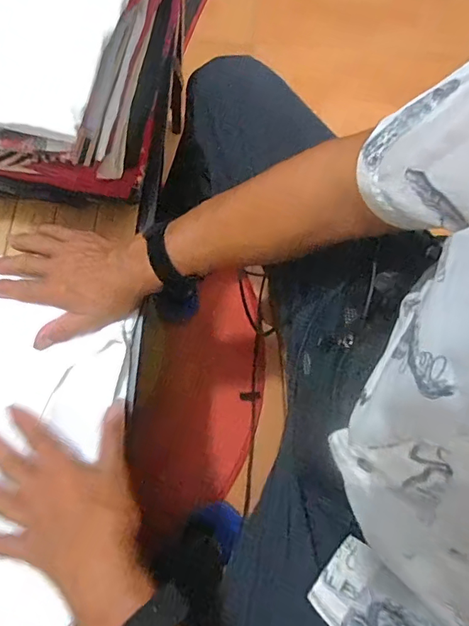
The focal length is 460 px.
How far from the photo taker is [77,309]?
18.12 inches

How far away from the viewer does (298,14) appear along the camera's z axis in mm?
1138

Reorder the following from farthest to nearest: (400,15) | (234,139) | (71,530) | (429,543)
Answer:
1. (400,15)
2. (234,139)
3. (71,530)
4. (429,543)

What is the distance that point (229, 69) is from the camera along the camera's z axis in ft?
1.685

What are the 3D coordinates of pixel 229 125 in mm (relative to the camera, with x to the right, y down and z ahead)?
(-6, -237, 539)

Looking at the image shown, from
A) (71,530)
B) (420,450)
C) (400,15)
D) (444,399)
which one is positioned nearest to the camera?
(444,399)

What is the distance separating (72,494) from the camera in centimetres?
39.9

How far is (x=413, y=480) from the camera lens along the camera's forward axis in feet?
1.062

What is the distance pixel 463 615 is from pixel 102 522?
0.243 metres

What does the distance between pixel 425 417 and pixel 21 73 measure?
0.375 m

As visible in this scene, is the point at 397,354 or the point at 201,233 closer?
the point at 397,354

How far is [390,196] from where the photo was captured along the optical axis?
30.5 centimetres

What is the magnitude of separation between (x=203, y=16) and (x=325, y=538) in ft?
3.897

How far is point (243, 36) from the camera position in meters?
1.115

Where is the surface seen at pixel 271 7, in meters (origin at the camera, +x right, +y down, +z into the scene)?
(0.105, -0.834, 1.121)

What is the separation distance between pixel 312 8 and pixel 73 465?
1.254 meters

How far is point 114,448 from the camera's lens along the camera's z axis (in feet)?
1.387

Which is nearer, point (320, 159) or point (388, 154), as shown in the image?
point (388, 154)

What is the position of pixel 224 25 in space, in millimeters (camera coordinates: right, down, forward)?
(-23, -777, 1106)

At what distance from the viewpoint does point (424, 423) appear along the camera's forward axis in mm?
297

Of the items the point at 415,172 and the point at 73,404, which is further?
the point at 73,404

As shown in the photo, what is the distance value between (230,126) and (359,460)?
1.284 feet

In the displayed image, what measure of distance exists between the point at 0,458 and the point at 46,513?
7.3 cm
